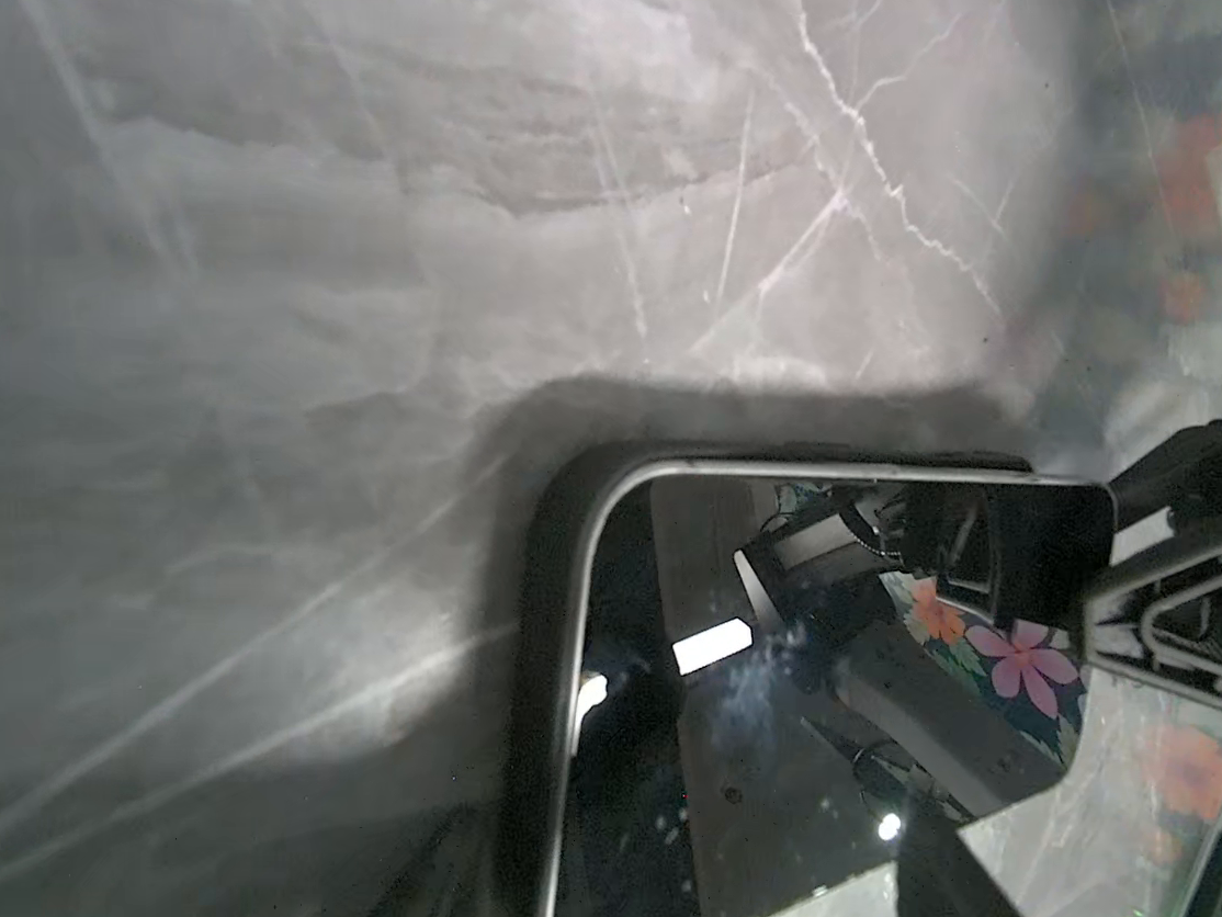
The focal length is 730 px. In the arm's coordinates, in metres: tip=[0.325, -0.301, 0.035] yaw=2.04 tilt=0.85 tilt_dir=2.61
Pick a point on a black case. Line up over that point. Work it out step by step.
Black case: pixel (538, 676)
Spot straight below the gripper: (631, 814)
Gap right in the image ~ -0.012 m
Gap up in the image ~ 0.019 m
Image right, in the arm's axes = (cos(yaw), sin(yaw)) = (cos(2.04), sin(2.04)) = (-0.452, 0.892)
Image up, in the arm's axes = (-sin(yaw), cos(yaw)) = (-0.892, -0.452)
Move = gap right * image right + gap up * image up = -0.012 * (-0.452, 0.892) + 0.019 * (-0.892, -0.452) = (-0.012, -0.019) m
New position = tip + move = (0.325, -0.301) + (-0.012, -0.019) = (0.313, -0.320) m
Distance to move = sqrt((-0.012)**2 + (-0.019)**2) = 0.022 m
Already lined up (within 0.02 m)? 0.022 >= 0.02, so no
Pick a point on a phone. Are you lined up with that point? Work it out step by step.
Phone: pixel (773, 733)
Spot straight below the gripper: (631, 814)
Gap right in the image ~ 0.027 m
Gap up in the image ~ 0.003 m
Image right, in the arm's axes = (cos(yaw), sin(yaw)) = (cos(2.04), sin(2.04)) = (-0.452, 0.892)
Image up, in the arm's axes = (-sin(yaw), cos(yaw)) = (-0.892, -0.452)
Move = gap right * image right + gap up * image up = 0.027 * (-0.452, 0.892) + 0.003 * (-0.892, -0.452) = (-0.015, 0.023) m
New position = tip + move = (0.325, -0.301) + (-0.015, 0.023) = (0.310, -0.278) m
Distance to move = sqrt((-0.015)**2 + 0.023**2) = 0.027 m
Lined up (within 0.02 m)? 0.027 >= 0.02, so no
